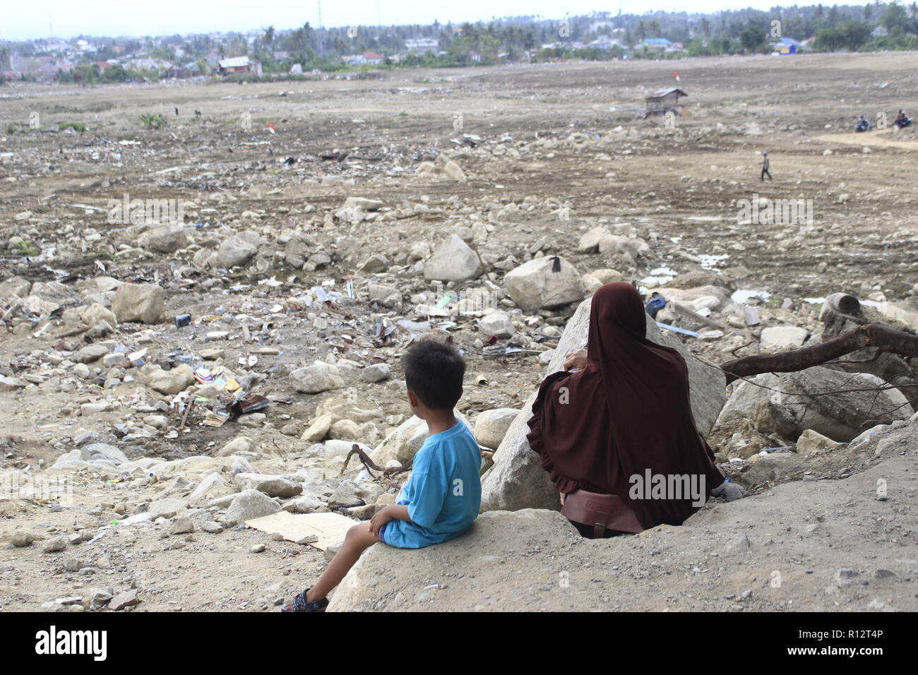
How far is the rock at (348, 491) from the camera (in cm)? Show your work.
Endpoints: (327, 501), (365, 502)
Real span ~ 18.4 cm
Span in the image = sqrt((365 - 327)**2 + (502 - 501)**2) = 38 px
Focal length ~ 760 px
Distance from the camera = focal length * real span / span in the image = 760 * 18.4 / 38 = 368.0 cm
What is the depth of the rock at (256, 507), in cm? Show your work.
Endpoints: (225, 520), (279, 504)
Real span ~ 25.1 cm
Span in the image = sqrt((279 - 225)**2 + (520 - 504)**2) = 56 px
Distance from the camera = focal length * real span / span in the image = 760 * 25.1 / 56 = 340.6 cm
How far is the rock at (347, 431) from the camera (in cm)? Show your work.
Endpoints: (329, 428), (362, 432)
Real span ~ 22.1 cm
Span in the image = sqrt((362 - 329)**2 + (432 - 428)**2) = 33 px
Distance from the camera = focal length * real span / span in the image = 760 * 22.1 / 33 = 509.0 cm
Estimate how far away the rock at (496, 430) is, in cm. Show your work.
Endpoints: (507, 407), (484, 446)
Real span ~ 24.3 cm
Span in the image = sqrt((507 - 484)**2 + (446 - 407)**2) = 45 px
Distance from the camera = focal length * real span / span in the image = 760 * 24.3 / 45 = 410.4 cm
